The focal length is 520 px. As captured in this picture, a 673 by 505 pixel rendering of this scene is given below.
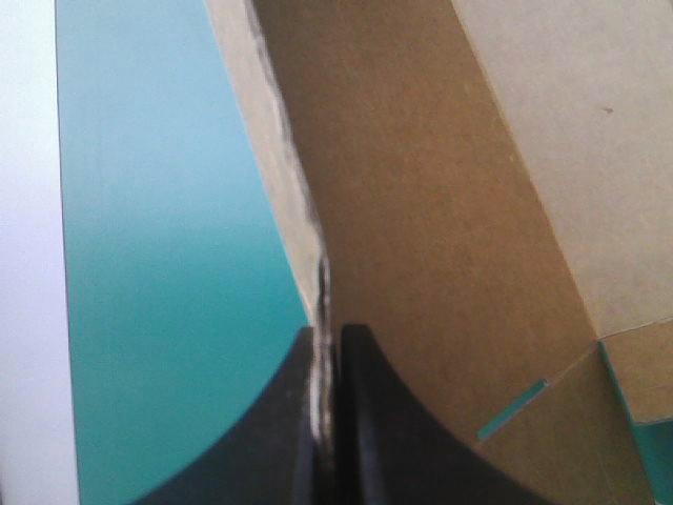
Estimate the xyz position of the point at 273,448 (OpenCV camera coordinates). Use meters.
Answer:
(-0.008, 0.030, 0.071)

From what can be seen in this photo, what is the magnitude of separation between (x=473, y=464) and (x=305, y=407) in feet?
0.089

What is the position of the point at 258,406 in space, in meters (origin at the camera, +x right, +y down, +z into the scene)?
(-0.012, 0.029, 0.083)

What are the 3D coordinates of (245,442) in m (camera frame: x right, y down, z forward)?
(-0.012, 0.030, 0.073)

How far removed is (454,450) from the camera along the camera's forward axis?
0.230 feet

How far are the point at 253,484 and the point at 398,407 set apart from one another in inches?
1.11

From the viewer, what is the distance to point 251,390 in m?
0.397

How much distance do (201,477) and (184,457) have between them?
0.418 m

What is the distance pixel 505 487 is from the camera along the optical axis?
61mm

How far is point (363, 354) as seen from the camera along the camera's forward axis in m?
0.100

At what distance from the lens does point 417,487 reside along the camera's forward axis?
6.1 centimetres

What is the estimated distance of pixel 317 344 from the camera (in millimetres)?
103

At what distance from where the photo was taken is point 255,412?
8.2cm

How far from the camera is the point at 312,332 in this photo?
10.9cm

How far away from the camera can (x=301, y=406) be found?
0.082m
